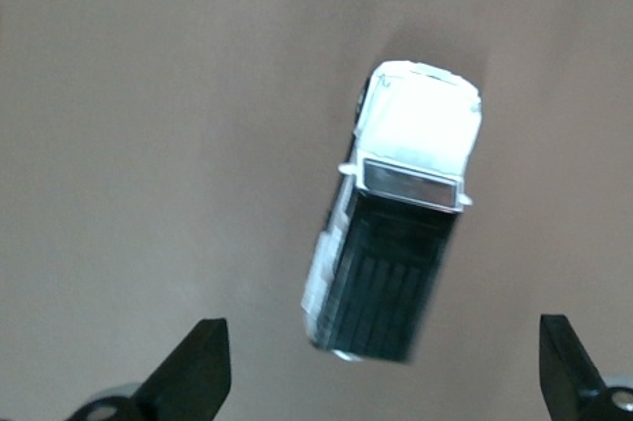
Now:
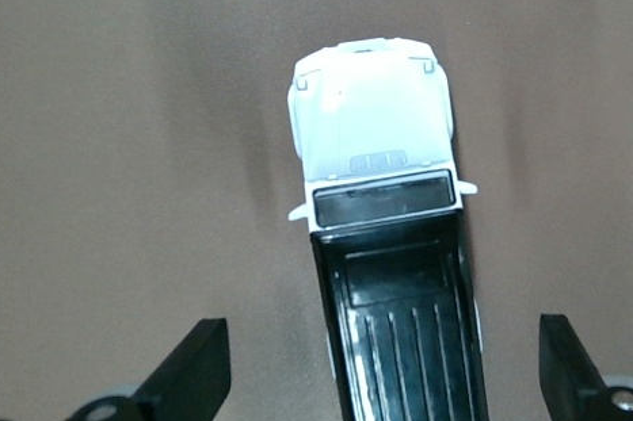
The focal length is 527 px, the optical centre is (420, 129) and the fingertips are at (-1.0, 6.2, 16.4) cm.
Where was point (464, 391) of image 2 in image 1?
[405, 331]
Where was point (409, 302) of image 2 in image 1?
[399, 259]
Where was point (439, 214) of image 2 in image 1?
[442, 210]
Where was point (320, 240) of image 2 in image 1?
[360, 194]
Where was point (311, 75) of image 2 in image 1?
[395, 78]
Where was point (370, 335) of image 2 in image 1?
[362, 268]
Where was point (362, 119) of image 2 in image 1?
[415, 124]
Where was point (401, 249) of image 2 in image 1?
[409, 222]
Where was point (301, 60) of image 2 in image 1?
[389, 63]
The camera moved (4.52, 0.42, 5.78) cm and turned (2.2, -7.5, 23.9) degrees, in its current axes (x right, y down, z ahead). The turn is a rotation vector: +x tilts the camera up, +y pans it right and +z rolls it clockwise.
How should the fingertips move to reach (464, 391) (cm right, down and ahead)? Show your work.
In image 1: (405, 331)
Lens distortion: small
Corrected for the turn = (405, 331) rotated by (-2.2, 7.5, -23.9) degrees = (563, 331)
Shift in x = 563 - 464 = 99 px
Pixels from centre = 563 - 420 = 143 px
Depth = (focal length * move right - pixels from centre * move ahead) / shift = (527 * 4.52 - 143 * 5.78) / 99 = (2382.04 - 826.54) / 99 = 1555.5 / 99 = 15.7 cm
Right of the camera = (x - centre x) * depth / focal length = (464 - 420) * 15.7 / 527 = 1.3 cm
Down from the camera = (y - centre y) * depth / focal length = (391 - 129) * 15.7 / 527 = 7.8 cm
From the fingertips = (right, down, depth) - fingertips = (1.3, 7.8, 15.7) - (-1.0, 6.2, 16.4) = (2.3, 1.6, -0.7) cm
Between the fingers? maybe
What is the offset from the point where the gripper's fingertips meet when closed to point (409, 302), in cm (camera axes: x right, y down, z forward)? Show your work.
In image 1: (399, 259)
Lens distortion: small
Corrected for the turn = (399, 259) rotated by (-2.2, 7.5, -23.9) degrees = (526, 264)
Shift in x = 526 - 409 = 117 px
Pixels from centre = 526 - 420 = 106 px
Depth = (focal length * move right - pixels from centre * move ahead) / shift = (527 * 4.52 - 106 * 5.78) / 117 = (2382.04 - 612.68) / 117 = 1769.36 / 117 = 15.1 cm
Right of the camera = (x - centre x) * depth / focal length = (409 - 420) * 15.1 / 527 = -0.3 cm
Down from the camera = (y - centre y) * depth / focal length = (302 - 129) * 15.1 / 527 = 5.0 cm
From the fingertips = (right, down, depth) - fingertips = (-0.3, 5.0, 15.1) - (-1.0, 6.2, 16.4) = (0.7, -1.2, -1.3) cm
Between the fingers? maybe
